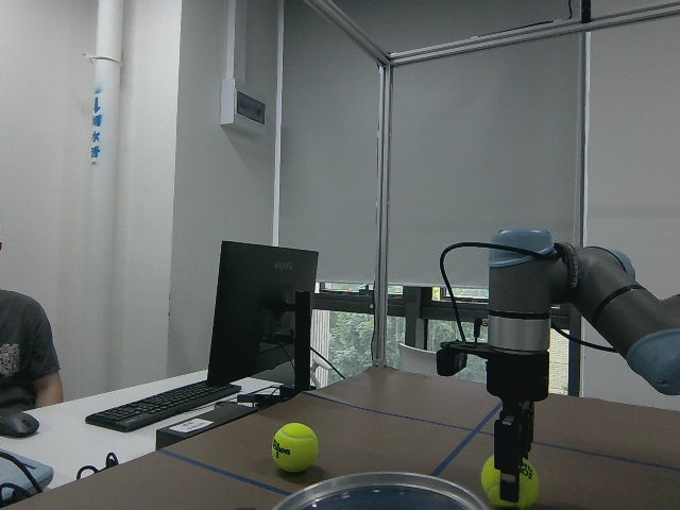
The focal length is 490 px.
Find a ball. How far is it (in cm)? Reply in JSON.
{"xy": [295, 443], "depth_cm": 70.6}
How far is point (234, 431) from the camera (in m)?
0.878
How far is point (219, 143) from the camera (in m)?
2.677
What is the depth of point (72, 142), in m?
2.580
